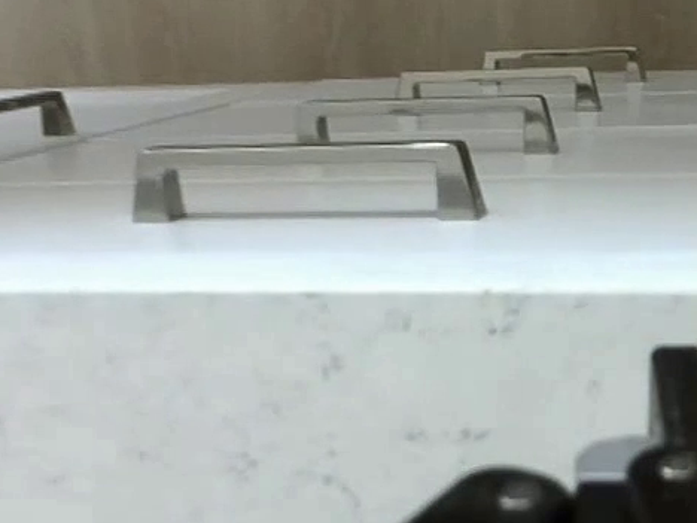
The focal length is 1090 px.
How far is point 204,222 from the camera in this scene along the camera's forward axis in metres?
0.483

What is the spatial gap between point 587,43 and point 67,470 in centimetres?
96.7

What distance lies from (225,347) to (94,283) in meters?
0.042

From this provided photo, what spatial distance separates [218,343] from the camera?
0.313 meters

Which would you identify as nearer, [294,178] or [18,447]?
[18,447]

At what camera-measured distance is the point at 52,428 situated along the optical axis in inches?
13.38

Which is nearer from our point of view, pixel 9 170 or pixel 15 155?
pixel 9 170

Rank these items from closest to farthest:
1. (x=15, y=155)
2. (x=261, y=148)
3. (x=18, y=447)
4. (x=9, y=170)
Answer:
1. (x=18, y=447)
2. (x=261, y=148)
3. (x=9, y=170)
4. (x=15, y=155)

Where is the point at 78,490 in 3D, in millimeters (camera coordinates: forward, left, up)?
(342, 77, -68)

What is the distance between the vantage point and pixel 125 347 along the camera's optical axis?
0.324 m

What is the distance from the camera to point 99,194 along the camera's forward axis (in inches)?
22.57

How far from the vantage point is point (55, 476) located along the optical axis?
344mm

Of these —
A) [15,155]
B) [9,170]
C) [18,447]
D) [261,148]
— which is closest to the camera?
[18,447]

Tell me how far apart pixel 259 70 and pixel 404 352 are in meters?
1.079

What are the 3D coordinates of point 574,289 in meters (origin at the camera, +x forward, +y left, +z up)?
(0.274, -0.057, -0.007)

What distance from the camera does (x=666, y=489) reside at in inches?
4.62

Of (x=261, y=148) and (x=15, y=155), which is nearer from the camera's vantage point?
(x=261, y=148)

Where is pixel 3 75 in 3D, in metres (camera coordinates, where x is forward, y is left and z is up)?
(1.454, 0.406, 0.225)

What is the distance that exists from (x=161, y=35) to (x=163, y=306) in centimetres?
110.2

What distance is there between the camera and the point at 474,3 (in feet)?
4.031

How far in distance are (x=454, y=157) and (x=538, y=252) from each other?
0.238 feet

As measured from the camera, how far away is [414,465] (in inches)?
11.86

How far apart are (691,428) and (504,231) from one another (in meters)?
0.286
